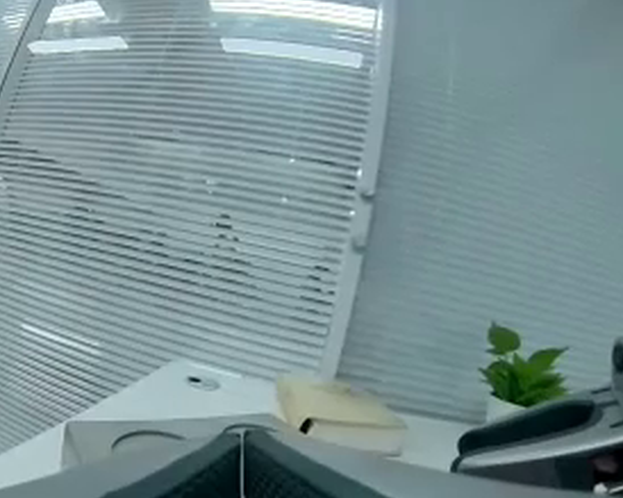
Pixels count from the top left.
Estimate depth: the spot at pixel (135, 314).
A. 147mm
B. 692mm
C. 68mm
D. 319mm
B. 692mm
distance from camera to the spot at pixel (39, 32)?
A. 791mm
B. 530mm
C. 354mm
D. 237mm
A. 791mm
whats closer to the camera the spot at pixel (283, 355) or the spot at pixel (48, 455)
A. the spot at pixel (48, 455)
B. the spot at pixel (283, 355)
A. the spot at pixel (48, 455)
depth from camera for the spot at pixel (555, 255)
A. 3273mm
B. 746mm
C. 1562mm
B. 746mm
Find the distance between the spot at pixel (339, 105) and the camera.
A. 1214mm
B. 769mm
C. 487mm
B. 769mm
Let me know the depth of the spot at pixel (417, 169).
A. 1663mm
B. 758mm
B. 758mm
